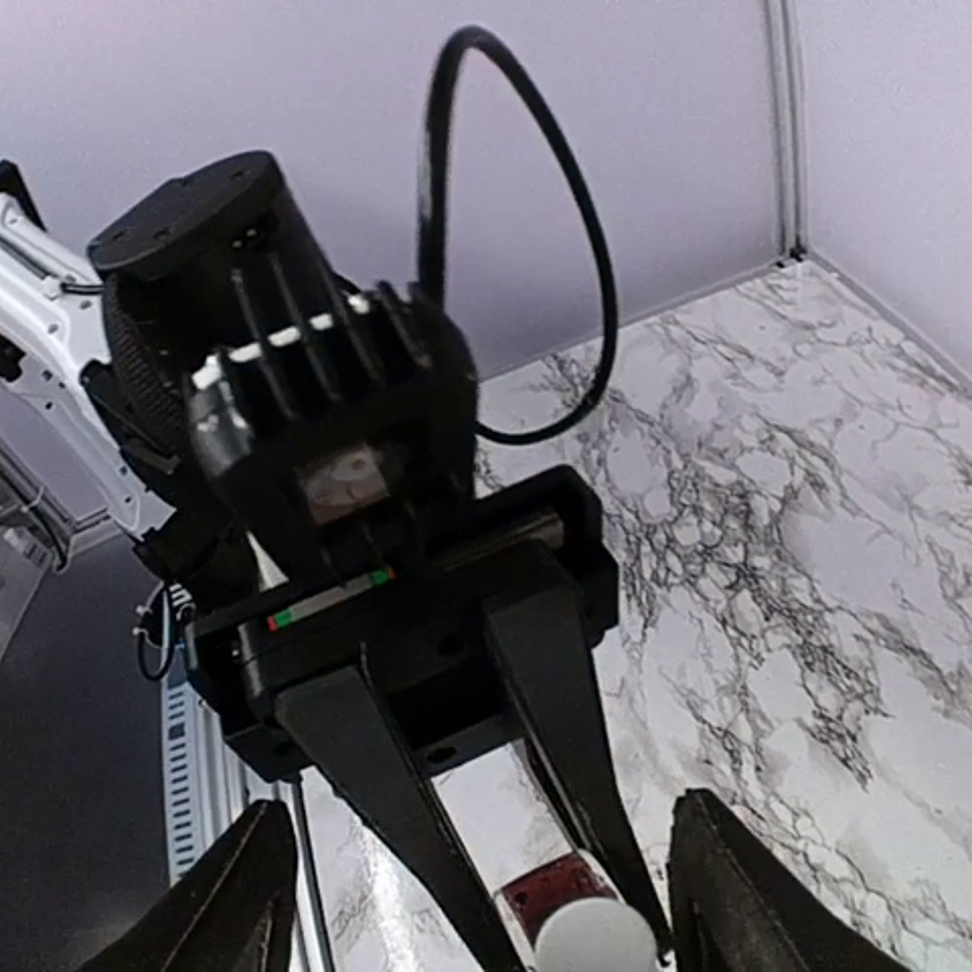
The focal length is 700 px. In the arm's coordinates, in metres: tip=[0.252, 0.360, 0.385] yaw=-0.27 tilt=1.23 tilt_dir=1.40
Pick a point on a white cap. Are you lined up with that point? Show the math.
White cap: pixel (594, 932)
Going straight down, the gripper lands at: (520, 869)
Offset right in the image ≈ 0.016 m
Offset up in the image ≈ -0.015 m
Image right, in the arm's axes = (cos(yaw), sin(yaw)) = (cos(-0.27), sin(-0.27)) = (0.964, -0.267)
Image up, in the arm's axes = (-sin(yaw), cos(yaw)) = (0.267, 0.964)
Move = offset right * image right + offset up * image up = 0.016 * (0.964, -0.267) + (-0.015) * (0.267, 0.964) = (0.011, -0.019) m
Goal = tip + move = (0.252, 0.360) + (0.011, -0.019) = (0.263, 0.341) m
Distance to move = sqrt(0.011^2 + (-0.019)^2) = 0.022 m
Lined up (within 0.02 m)? 0.022 >= 0.02, so no
